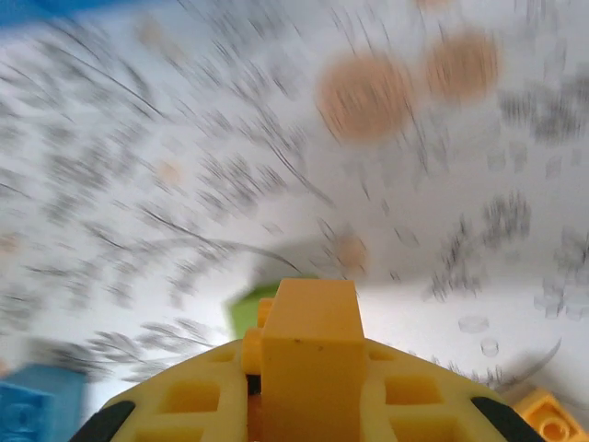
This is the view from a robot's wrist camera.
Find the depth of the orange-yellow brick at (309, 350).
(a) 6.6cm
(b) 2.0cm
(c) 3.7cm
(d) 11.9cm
a
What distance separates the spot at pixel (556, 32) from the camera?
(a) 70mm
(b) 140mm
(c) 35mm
b
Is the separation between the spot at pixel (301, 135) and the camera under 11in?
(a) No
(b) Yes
b
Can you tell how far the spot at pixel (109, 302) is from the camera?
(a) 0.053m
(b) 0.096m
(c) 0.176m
c
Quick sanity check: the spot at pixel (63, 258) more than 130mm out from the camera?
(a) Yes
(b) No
a
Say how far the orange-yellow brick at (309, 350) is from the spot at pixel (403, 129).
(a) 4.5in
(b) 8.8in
a
